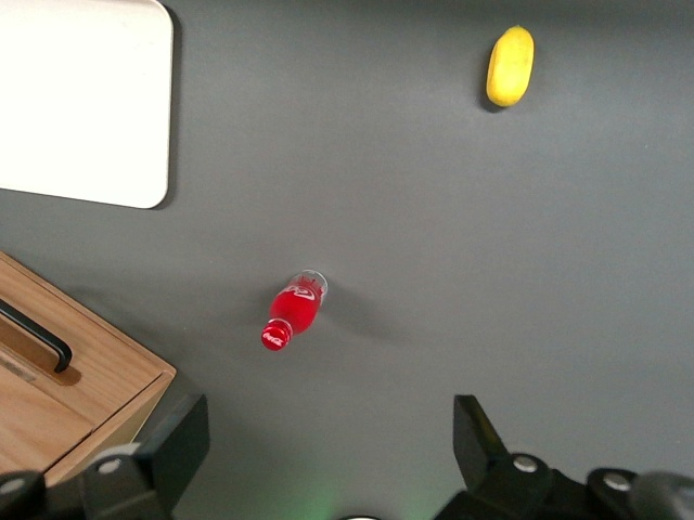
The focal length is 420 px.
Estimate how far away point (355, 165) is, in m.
0.57
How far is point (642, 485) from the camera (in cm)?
9.1
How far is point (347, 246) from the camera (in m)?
0.59
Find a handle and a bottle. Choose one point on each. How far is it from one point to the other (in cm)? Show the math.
Handle: pixel (8, 311), depth ≈ 51.0 cm
Bottle: pixel (295, 308), depth ≈ 47.3 cm
Difference in the image plane ≈ 36.0 cm
Depth difference = 51.0 - 47.3 = 3.7 cm
Distance = √(difference in the image plane² + depth difference²) = √(36.0² + 3.7²) = 36.2 cm
